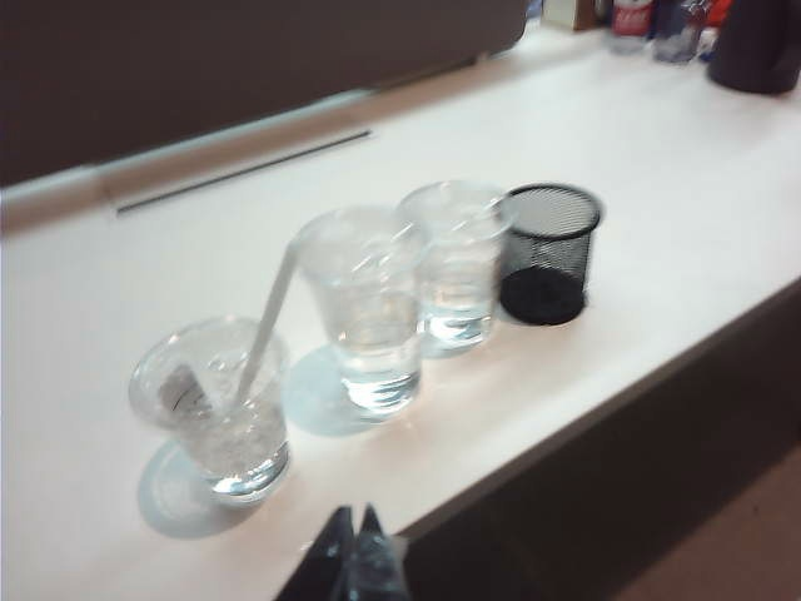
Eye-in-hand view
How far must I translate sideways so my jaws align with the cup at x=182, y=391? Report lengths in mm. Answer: Estimate: 139 millimeters left.
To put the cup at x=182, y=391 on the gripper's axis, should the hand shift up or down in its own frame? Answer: You'd move down.
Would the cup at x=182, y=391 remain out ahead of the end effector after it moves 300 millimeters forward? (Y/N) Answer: N.
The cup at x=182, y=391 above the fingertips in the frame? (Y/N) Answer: Y.
